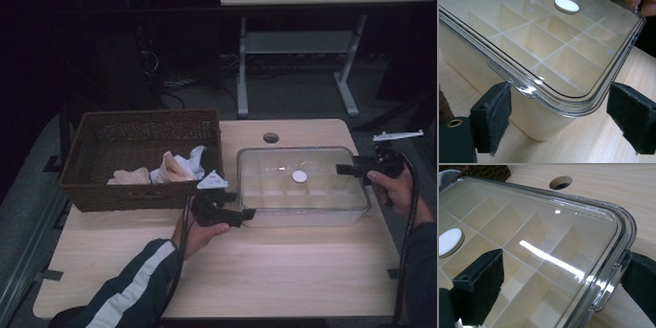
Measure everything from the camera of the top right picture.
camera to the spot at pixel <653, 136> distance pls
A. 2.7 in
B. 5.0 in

A

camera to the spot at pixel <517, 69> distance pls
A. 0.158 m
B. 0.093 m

B

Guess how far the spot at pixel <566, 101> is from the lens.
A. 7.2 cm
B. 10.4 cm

B

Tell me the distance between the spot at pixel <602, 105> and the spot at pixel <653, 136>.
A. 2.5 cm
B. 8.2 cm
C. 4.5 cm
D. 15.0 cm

D

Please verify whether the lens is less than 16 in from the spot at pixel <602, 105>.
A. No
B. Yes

B

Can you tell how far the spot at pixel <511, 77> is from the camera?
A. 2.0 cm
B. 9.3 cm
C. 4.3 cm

B

